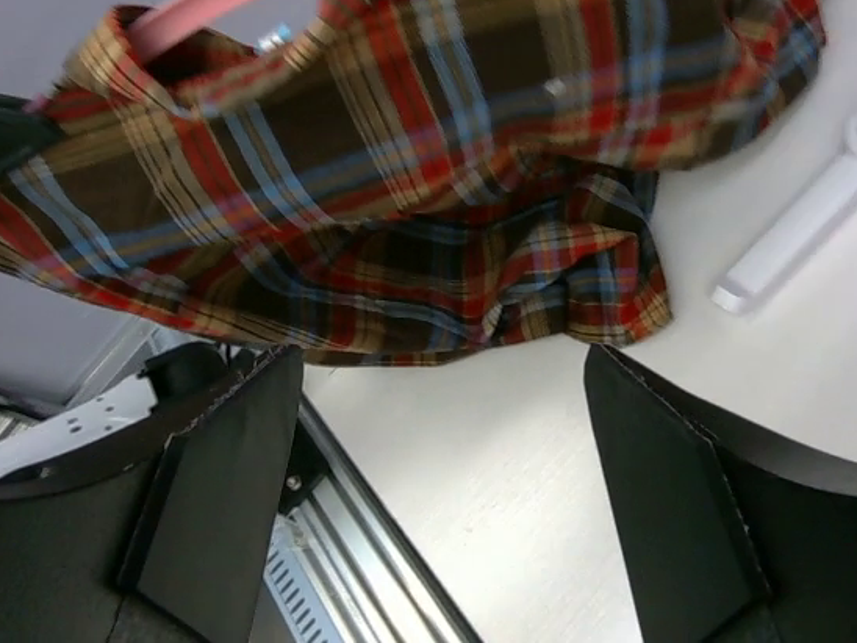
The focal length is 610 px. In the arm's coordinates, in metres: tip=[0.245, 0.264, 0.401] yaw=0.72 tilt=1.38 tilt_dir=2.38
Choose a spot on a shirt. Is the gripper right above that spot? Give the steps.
Shirt: pixel (415, 185)
Spot straight below the gripper: (674, 518)
Error right in the image ≈ -0.079 m
Error up in the image ≈ 0.160 m
Image right, in the arm's axes = (cos(yaw), sin(yaw)) = (cos(0.72), sin(0.72)) = (0.752, 0.659)
Image up, in the arm's axes = (-sin(yaw), cos(yaw)) = (-0.659, 0.752)
Move = error right · image right + error up · image up = -0.079 · (0.752, 0.659) + 0.160 · (-0.659, 0.752) = (-0.165, 0.068) m
Target = tip + move = (0.245, 0.264) + (-0.165, 0.068) = (0.080, 0.332) m
Distance to move = √((-0.165)² + 0.068²) = 0.178 m
Lined up (within 0.02 m)? 0.178 ≥ 0.02, so no
